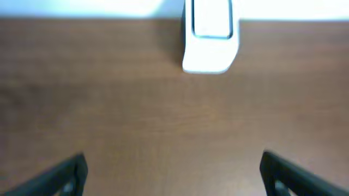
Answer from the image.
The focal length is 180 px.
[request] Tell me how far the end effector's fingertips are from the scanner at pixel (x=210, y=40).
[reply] approx. 240 millimeters
